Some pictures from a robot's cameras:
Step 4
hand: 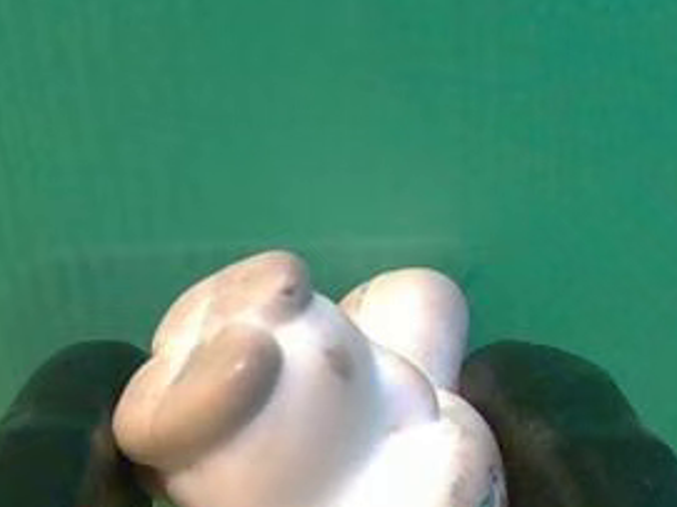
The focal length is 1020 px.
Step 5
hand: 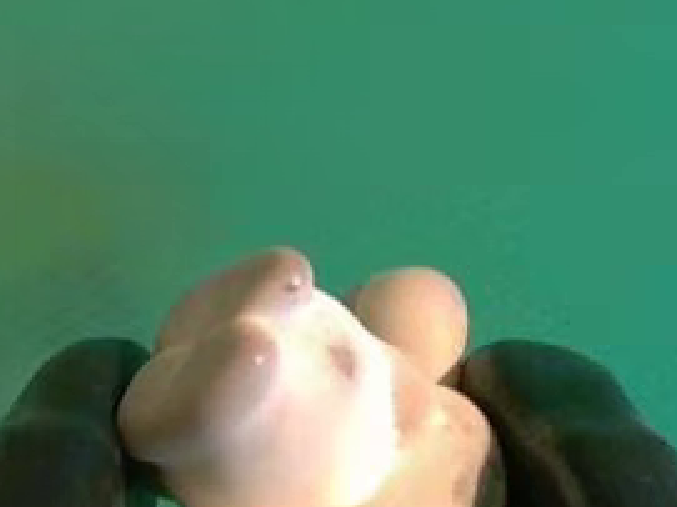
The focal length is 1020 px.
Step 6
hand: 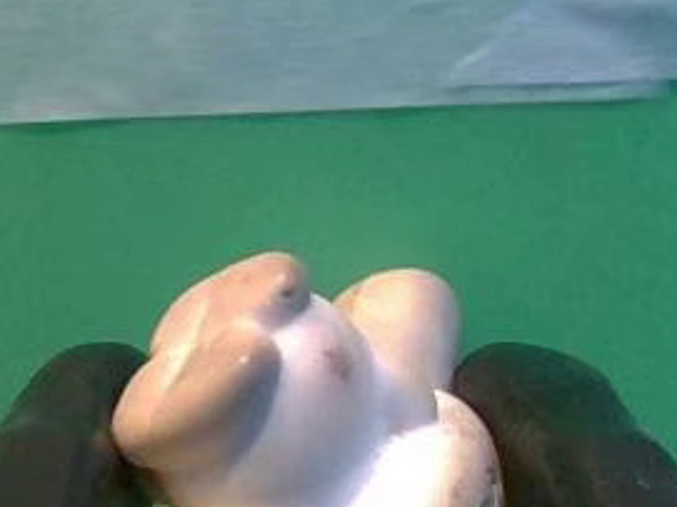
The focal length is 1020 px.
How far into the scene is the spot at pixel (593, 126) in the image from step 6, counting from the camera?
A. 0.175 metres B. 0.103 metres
B. 0.103 metres
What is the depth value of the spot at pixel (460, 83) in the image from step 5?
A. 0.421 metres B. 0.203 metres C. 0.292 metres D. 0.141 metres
D. 0.141 metres
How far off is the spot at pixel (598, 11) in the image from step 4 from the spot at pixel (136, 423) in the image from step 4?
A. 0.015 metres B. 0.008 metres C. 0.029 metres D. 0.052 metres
D. 0.052 metres
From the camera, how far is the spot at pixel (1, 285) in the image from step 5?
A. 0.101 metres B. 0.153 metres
B. 0.153 metres
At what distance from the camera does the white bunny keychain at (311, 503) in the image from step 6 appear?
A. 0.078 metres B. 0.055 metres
A. 0.078 metres
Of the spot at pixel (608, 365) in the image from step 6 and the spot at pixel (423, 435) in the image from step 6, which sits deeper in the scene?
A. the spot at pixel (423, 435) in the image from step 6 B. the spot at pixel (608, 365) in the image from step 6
B. the spot at pixel (608, 365) in the image from step 6
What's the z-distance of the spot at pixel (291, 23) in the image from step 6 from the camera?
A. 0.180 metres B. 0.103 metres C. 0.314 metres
B. 0.103 metres
